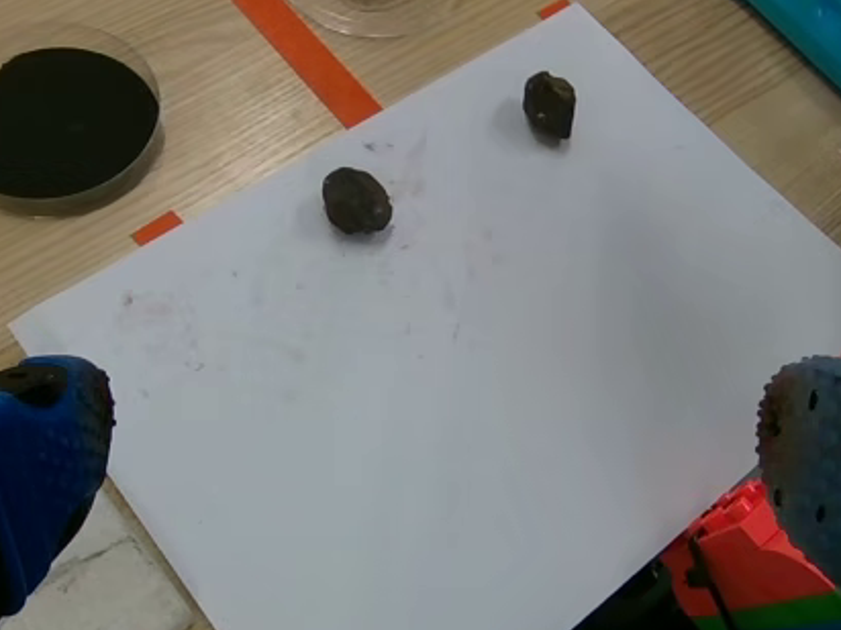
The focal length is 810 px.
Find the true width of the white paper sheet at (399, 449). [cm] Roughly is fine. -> Approx. 21 cm
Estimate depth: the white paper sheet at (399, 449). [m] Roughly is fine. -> Approx. 0.29 m
